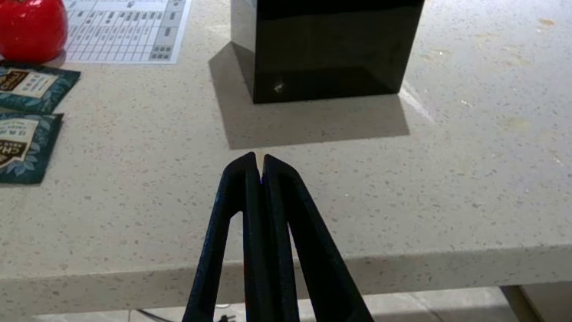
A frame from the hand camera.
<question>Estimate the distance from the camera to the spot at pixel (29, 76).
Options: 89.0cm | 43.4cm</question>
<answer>43.4cm</answer>
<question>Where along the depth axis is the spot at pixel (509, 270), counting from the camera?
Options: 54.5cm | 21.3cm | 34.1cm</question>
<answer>34.1cm</answer>
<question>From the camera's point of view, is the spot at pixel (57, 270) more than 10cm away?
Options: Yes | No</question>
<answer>Yes</answer>
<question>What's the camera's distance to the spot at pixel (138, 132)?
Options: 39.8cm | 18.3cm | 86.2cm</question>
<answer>39.8cm</answer>
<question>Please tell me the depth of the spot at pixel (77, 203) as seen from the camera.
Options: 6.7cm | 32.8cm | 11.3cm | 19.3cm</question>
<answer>32.8cm</answer>
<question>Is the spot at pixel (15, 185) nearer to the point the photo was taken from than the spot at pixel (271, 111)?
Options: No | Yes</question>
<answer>Yes</answer>
